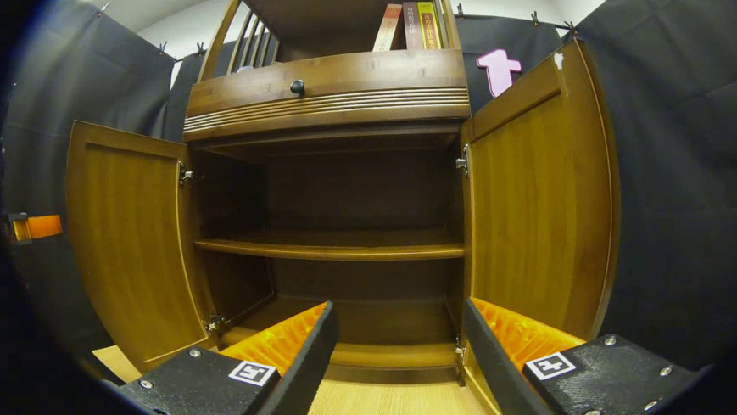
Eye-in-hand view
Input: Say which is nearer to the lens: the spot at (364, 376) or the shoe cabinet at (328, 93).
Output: shoe cabinet at (328, 93)
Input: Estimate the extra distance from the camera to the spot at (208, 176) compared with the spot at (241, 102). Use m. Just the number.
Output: 0.117
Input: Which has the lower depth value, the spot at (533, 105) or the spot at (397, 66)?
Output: spot at (533, 105)
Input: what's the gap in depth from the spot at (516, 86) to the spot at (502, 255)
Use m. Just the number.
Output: 0.084
